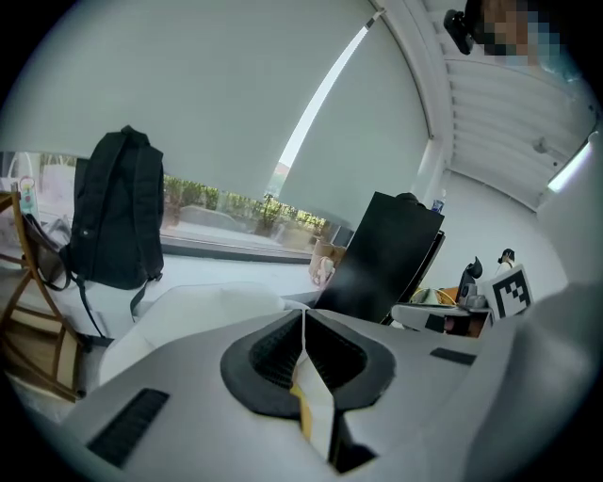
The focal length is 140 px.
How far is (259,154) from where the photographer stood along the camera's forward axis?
1.829ft

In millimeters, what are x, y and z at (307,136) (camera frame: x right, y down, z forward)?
(26, -491, 586)

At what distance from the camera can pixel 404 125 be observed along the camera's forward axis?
0.97m

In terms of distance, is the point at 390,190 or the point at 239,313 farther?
the point at 390,190

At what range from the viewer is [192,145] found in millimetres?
387

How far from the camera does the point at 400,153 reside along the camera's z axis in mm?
1120

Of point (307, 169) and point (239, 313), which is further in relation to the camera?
point (307, 169)

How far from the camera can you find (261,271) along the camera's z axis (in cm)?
79.1

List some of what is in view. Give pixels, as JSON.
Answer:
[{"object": "black backpack", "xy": [115, 220]}]

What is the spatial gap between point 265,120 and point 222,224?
24.53 inches

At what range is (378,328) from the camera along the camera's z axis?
69mm

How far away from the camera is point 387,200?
626mm

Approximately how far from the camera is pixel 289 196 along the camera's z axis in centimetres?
69.3

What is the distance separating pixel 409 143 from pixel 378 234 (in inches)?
54.54

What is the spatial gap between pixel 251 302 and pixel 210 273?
288mm

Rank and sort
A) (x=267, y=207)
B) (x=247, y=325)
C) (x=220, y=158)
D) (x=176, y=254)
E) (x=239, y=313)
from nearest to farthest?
(x=247, y=325)
(x=239, y=313)
(x=220, y=158)
(x=176, y=254)
(x=267, y=207)

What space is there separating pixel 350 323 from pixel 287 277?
0.81 metres

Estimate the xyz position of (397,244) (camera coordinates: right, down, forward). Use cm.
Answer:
(43.8, 2.3, 58.2)
